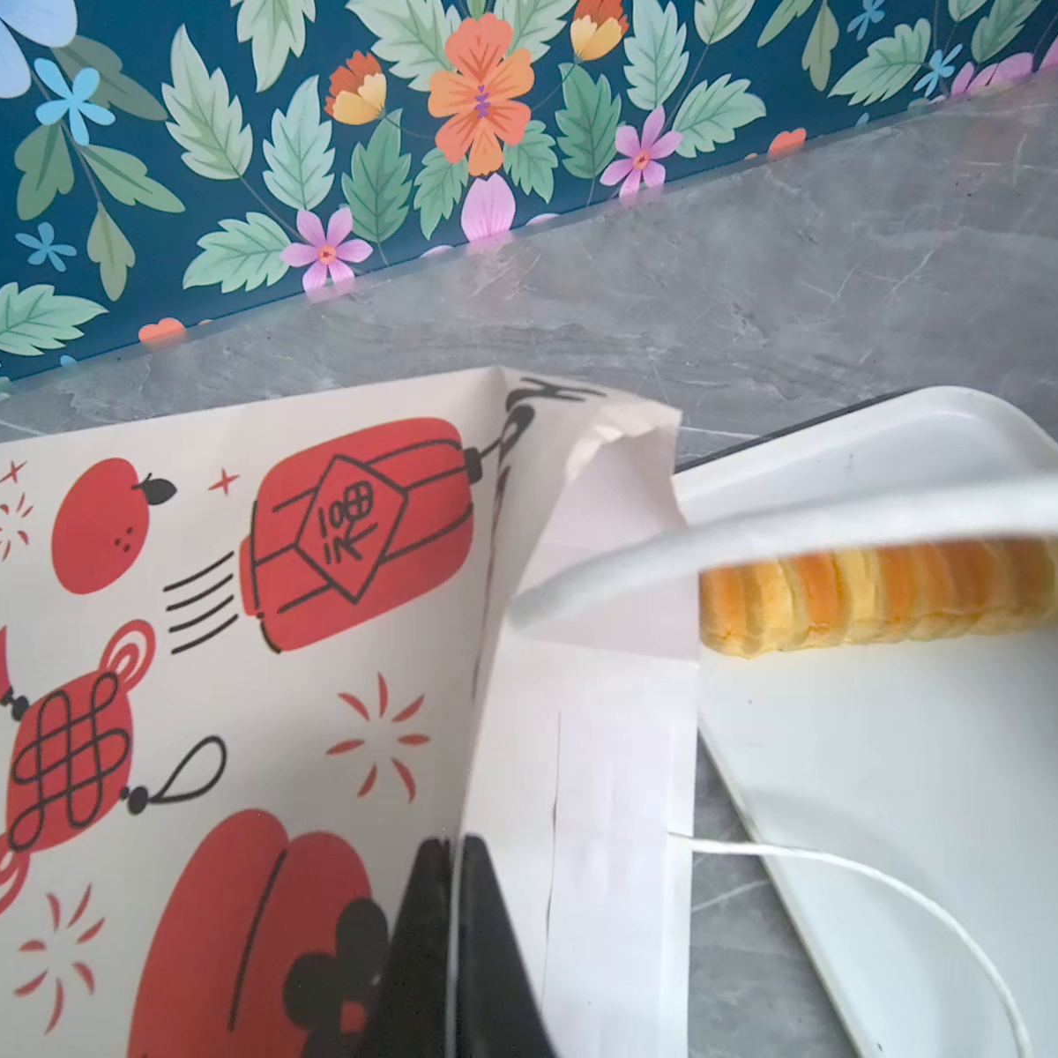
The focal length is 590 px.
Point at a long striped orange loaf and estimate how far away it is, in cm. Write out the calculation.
Position in the image: (928, 592)
Edges: (936, 542), (946, 638)
Size in the image = √((946 − 936)² + (638 − 542)²) = 97 px
Physical size ≈ 3.8 cm
Distance from the camera = focal length × physical size ÷ size in the image = 590 × 3.8 ÷ 97 = 23.1 cm
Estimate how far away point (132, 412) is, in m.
0.37
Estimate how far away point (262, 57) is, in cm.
33.2
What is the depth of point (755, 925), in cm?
21.2
